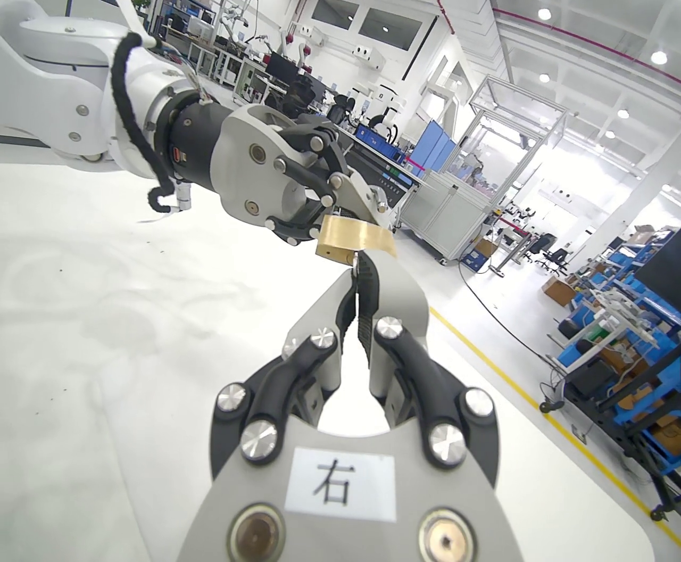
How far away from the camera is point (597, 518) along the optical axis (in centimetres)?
30.2

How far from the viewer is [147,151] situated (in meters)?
0.147

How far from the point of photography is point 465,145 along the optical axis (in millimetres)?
3006

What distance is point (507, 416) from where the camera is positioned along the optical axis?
38.9 centimetres

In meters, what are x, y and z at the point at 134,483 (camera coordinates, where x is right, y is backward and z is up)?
(-0.151, -0.156, -0.148)

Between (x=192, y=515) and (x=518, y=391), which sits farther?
(x=518, y=391)

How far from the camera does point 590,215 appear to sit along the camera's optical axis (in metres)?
5.351

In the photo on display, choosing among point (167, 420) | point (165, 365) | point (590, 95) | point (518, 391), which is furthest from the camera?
point (590, 95)

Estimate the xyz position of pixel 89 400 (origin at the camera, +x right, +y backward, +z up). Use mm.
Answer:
(-205, -177, -103)

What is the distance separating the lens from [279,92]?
4273mm

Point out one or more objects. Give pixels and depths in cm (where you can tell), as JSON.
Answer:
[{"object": "lock", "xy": [355, 239], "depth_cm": 14.9}, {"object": "key", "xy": [355, 261]}]

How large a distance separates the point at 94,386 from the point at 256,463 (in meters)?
0.231

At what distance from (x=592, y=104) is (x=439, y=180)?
15.329ft

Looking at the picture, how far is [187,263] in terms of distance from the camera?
33.1cm

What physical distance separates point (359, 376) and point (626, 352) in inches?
111.64

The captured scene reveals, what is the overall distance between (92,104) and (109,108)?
1.8cm

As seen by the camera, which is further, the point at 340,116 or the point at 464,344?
the point at 340,116

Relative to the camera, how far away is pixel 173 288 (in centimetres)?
29.1
